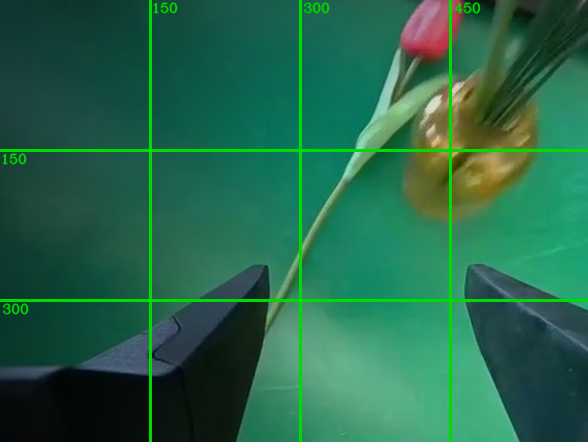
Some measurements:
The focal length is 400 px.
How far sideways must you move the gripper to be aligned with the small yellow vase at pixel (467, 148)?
Should be 4.9 cm right.
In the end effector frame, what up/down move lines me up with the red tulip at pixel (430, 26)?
Should be 8.4 cm up.
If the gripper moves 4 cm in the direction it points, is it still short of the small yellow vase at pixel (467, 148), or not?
Yes
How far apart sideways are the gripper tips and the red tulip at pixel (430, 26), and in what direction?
From here, 5.2 cm right.
